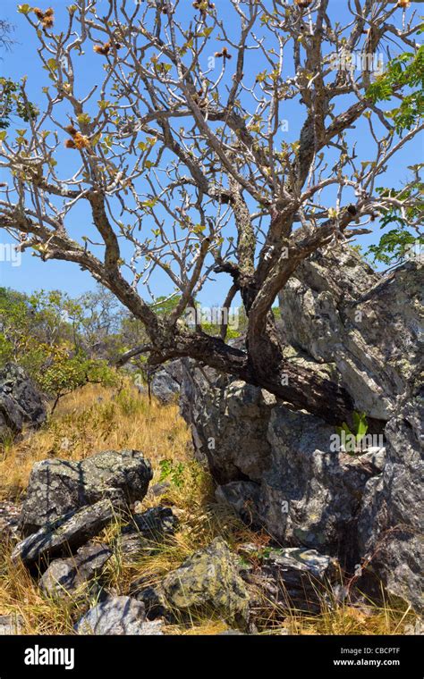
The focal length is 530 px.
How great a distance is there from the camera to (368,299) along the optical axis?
538 centimetres

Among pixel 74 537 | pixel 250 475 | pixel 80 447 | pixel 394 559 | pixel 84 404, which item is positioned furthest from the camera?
pixel 84 404

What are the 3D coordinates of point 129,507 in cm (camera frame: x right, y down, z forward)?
(-104, 212, 671)

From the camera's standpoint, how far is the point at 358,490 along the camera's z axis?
5.36m

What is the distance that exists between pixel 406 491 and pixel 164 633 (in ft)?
7.75

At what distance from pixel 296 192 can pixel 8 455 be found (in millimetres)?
6983

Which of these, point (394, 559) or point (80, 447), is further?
point (80, 447)

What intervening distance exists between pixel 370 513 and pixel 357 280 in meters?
2.39

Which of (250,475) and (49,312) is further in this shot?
(49,312)

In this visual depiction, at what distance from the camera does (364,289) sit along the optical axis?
18.6 ft

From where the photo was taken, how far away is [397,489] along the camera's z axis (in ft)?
15.3

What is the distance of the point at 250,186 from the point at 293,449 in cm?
295

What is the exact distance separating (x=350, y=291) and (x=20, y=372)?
8.31 metres

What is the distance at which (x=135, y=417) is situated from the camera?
11.9 m

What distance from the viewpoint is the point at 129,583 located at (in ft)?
17.6

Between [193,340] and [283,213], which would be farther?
[193,340]

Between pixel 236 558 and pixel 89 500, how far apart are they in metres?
2.07

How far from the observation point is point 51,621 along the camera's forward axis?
4824 mm

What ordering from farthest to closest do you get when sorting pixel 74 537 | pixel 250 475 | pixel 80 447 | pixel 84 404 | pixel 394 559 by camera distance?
pixel 84 404 → pixel 80 447 → pixel 250 475 → pixel 74 537 → pixel 394 559

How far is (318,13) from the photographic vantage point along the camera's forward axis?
4891mm

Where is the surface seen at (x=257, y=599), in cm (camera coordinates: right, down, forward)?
(42, 239, 490)

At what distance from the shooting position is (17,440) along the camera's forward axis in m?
10.1

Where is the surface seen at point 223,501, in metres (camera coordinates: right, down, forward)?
(0.14, 2.10, 6.90)
